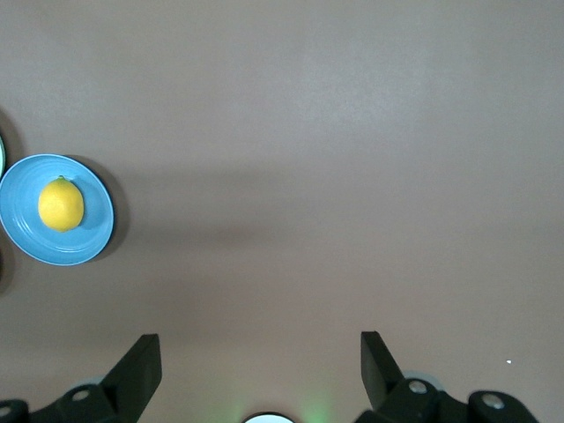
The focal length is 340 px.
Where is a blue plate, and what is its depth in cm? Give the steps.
Location: (77, 246)
Edges: (56, 155), (56, 264)
Apparent size = 264 - 155 = 109 px
Real size ~ 19.6 cm
Depth = focal length * real size / apparent size = 340 * 19.6 / 109 = 61.1 cm
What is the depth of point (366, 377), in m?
0.138
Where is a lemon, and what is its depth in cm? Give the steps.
Location: (62, 203)
Edges: (44, 188), (78, 223)
Apparent size = sqrt((78 - 44)**2 + (223 - 188)**2) = 49 px
Real size ~ 7.5 cm
Depth = focal length * real size / apparent size = 340 * 7.5 / 49 = 52.0 cm
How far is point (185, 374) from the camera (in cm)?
68.9
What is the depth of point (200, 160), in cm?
58.5
